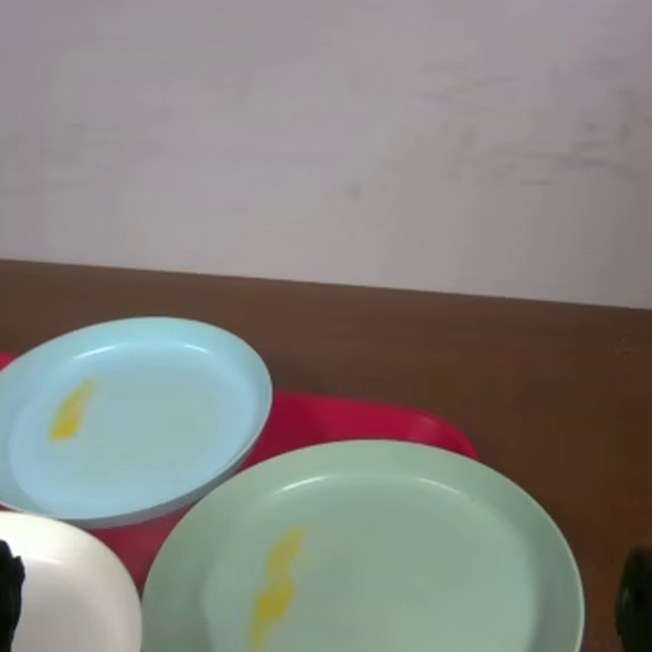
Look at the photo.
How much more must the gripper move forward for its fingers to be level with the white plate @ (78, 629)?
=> Approximately 12.5 centimetres.
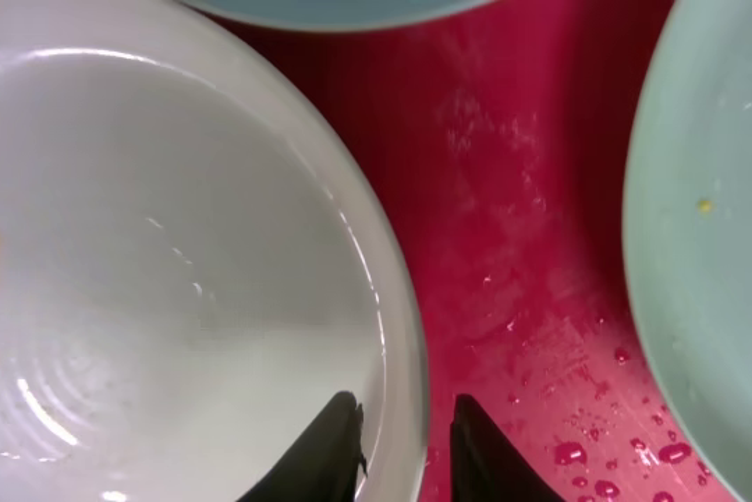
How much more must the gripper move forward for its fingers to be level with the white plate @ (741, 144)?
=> Approximately 2.7 centimetres.
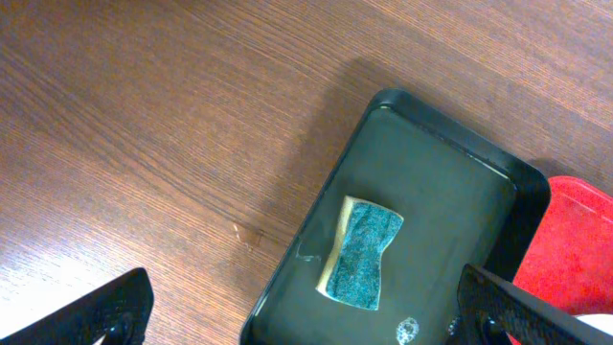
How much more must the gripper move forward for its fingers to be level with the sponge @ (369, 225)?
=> Approximately 15.8 centimetres.
